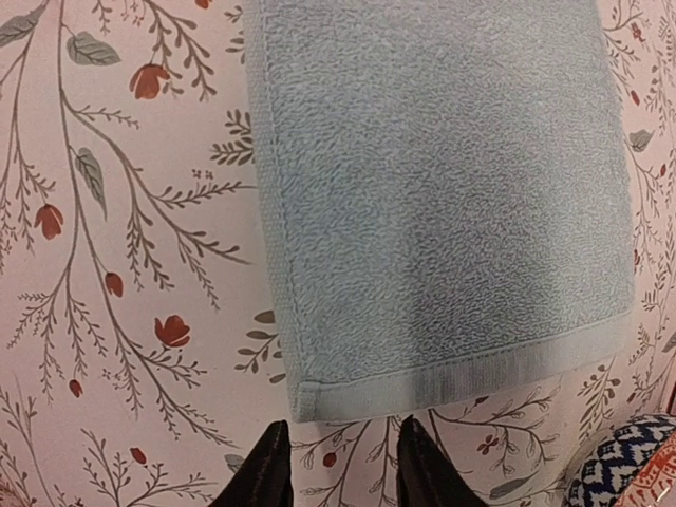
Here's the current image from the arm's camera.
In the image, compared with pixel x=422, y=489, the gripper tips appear higher.
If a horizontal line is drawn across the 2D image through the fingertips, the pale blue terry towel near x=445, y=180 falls above it.
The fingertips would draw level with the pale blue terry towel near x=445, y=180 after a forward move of 5.7 centimeters.
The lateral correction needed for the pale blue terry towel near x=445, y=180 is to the right.
